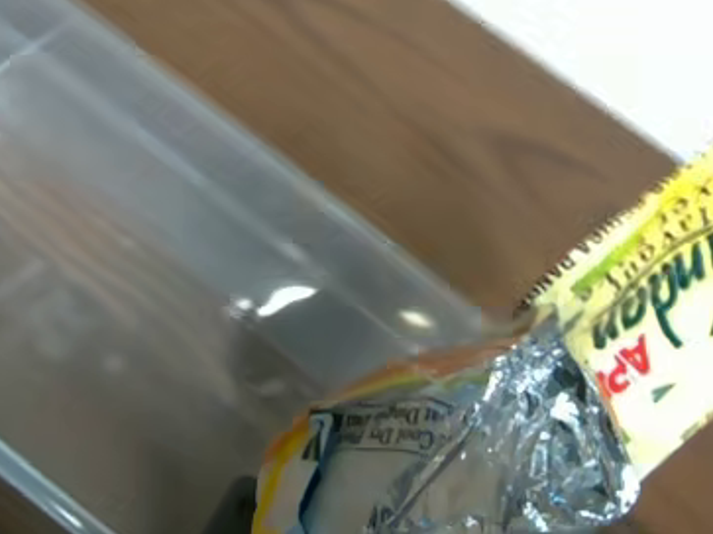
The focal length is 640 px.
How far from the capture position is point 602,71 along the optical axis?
0.474 m

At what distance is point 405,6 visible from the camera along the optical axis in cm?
46.1

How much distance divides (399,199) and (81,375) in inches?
8.01

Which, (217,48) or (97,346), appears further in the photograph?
(217,48)

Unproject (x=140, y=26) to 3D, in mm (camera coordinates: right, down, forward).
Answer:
(-126, -140, 359)

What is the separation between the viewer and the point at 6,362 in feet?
0.809

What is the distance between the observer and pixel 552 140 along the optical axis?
455mm

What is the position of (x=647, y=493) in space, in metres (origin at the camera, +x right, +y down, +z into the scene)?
(0.150, 0.119, 0.353)

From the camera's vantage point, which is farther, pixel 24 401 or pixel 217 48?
pixel 217 48

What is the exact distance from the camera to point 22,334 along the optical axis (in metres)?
0.254

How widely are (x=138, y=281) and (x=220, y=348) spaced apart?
0.050 metres

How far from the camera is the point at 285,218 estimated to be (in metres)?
0.338

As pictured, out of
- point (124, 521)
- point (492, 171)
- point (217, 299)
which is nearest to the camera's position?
point (124, 521)

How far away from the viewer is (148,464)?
0.253 meters

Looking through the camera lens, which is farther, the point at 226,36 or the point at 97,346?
the point at 226,36

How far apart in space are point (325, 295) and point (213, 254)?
60 mm

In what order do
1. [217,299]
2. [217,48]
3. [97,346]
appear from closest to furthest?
[97,346]
[217,299]
[217,48]

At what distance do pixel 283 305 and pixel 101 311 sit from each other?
88 millimetres

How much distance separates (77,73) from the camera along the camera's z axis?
0.326 meters

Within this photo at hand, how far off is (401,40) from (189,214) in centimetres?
21.3

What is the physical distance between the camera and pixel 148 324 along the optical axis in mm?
279

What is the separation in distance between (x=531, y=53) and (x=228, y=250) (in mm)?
292

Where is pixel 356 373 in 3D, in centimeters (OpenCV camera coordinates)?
(-0.1, 5.2, 31.3)
